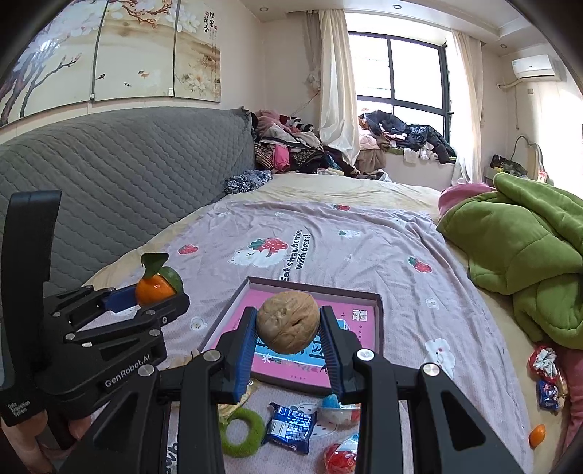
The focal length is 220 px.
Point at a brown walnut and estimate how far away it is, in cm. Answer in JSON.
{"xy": [287, 322], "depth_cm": 10.2}
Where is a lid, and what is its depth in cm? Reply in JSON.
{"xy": [364, 328], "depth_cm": 39.3}
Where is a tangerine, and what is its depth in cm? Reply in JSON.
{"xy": [155, 287], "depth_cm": 15.2}
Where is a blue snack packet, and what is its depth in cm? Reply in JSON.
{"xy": [289, 427], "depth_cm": 22.4}
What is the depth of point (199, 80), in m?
1.162
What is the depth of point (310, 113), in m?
2.241
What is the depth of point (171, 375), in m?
0.065
